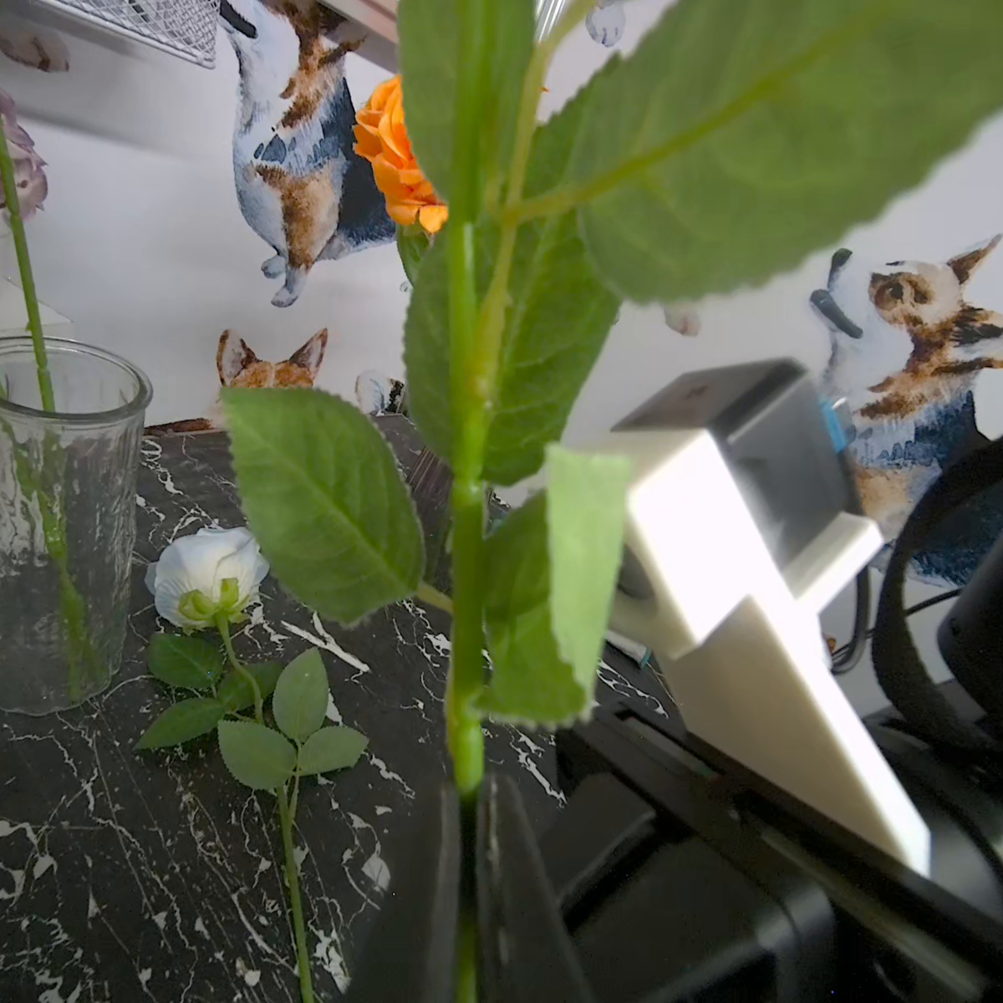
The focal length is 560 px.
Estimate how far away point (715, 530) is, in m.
0.10
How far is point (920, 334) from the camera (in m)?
0.54
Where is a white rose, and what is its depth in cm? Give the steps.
Location: (207, 572)
Edge pixels: (191, 535), (224, 620)
Size in pixels = sqrt((224 - 191)**2 + (620 - 535)**2) = 91 px
Physical size ~ 6.2 cm
Depth = focal length * physical size / size in pixels = 560 * 6.2 / 91 = 38.2 cm
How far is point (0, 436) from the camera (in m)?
0.25
